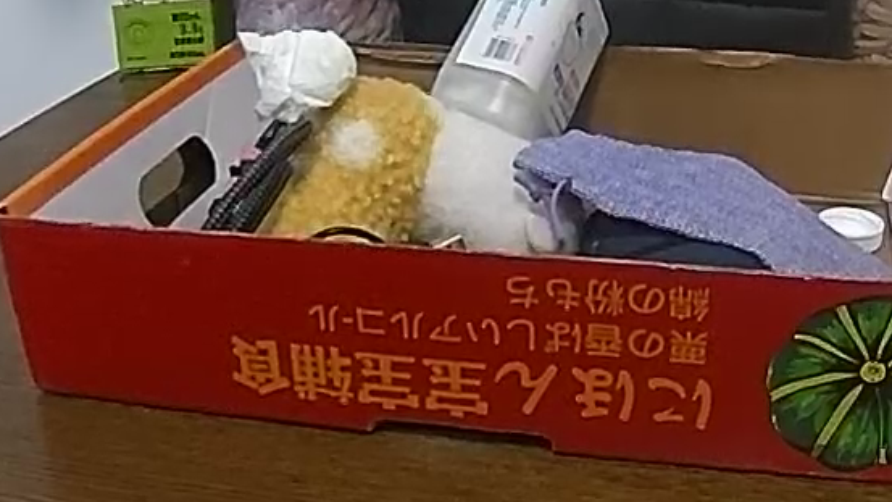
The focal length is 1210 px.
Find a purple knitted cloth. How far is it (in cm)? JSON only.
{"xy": [671, 186], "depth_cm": 44.1}
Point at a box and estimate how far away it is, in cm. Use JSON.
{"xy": [581, 354], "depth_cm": 35.4}
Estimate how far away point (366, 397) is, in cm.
38.4
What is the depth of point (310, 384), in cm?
38.7
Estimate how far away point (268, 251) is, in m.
0.365
